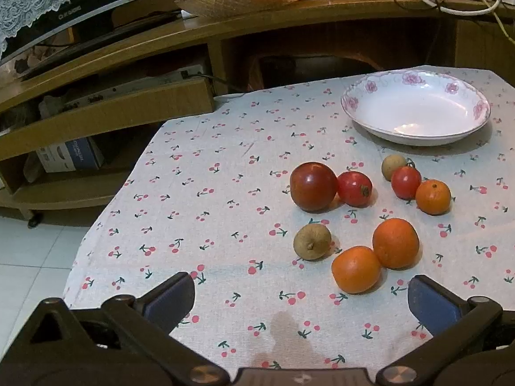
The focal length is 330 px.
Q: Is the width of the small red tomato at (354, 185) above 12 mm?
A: yes
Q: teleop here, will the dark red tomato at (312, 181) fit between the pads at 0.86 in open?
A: no
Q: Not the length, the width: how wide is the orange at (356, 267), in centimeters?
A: 3.2 cm
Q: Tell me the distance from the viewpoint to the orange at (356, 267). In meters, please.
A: 0.209 m
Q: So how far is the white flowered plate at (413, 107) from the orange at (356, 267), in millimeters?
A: 264 mm
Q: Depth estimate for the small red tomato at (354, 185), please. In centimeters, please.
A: 27.4 cm
